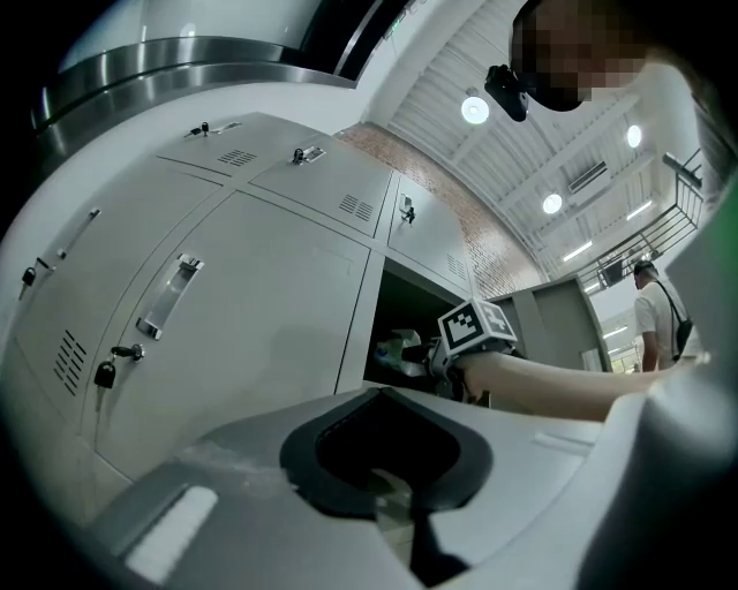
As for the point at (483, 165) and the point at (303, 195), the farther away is the point at (483, 165).
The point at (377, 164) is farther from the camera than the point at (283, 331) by 33 cm.
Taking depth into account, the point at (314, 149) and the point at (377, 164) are 22 cm apart.
